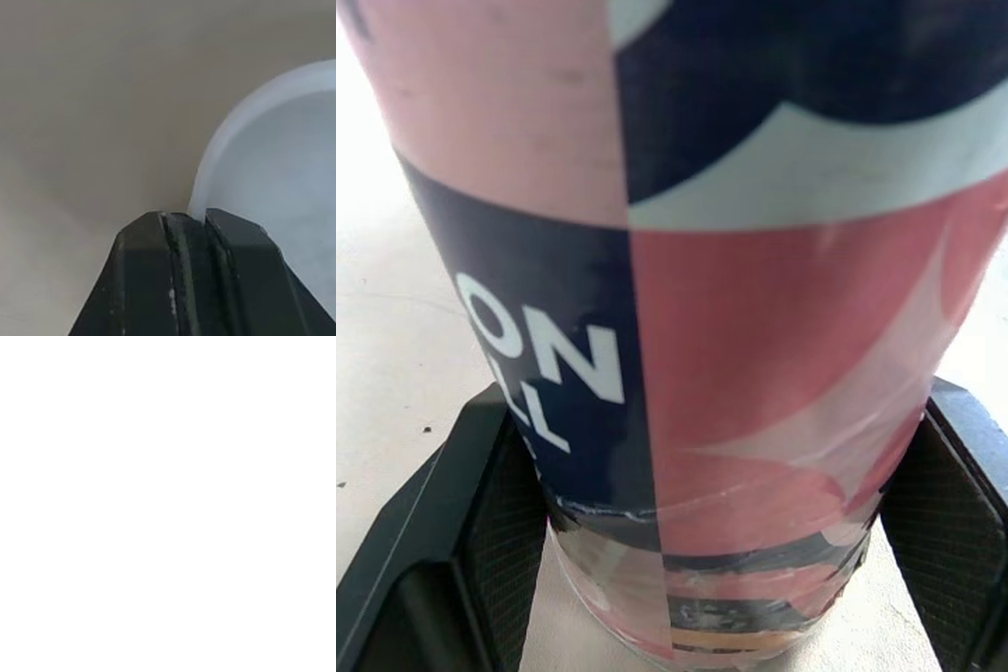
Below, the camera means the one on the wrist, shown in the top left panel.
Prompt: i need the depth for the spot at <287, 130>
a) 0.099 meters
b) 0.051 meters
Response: a

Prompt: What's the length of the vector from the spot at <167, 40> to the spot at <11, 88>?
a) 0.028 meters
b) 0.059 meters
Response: a

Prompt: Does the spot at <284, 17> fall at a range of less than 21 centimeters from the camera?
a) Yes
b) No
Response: a

